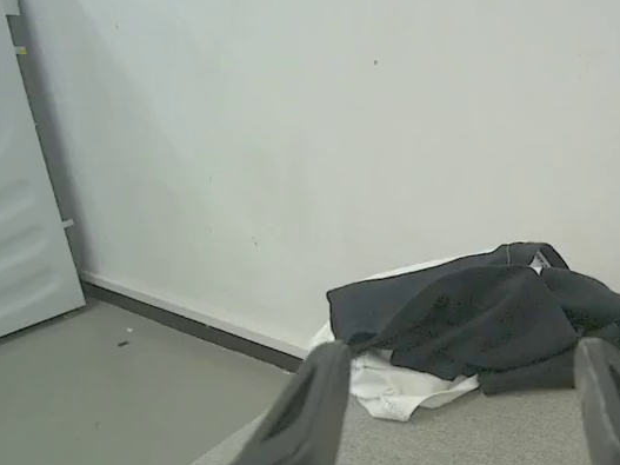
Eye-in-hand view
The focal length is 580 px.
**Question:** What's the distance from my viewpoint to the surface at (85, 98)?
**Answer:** 1.38 m.

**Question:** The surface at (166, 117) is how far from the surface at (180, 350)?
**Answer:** 0.47 m.

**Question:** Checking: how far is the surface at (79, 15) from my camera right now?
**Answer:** 1.29 m.

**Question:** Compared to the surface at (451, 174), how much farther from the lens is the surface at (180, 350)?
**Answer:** 0.53 m.

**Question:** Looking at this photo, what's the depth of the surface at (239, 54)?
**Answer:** 1.01 m.

